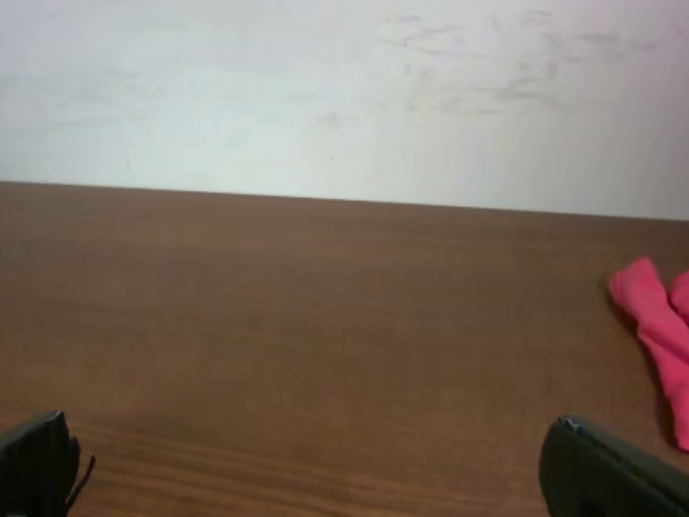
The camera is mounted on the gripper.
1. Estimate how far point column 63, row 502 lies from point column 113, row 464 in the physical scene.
Best guess: 22.8 centimetres.
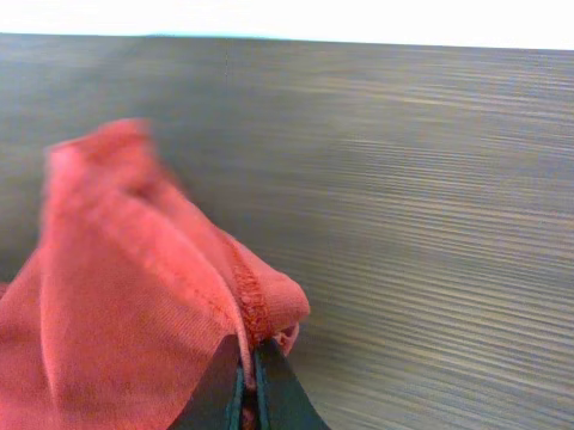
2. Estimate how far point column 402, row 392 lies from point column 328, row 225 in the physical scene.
Best guess: 6.8 centimetres.
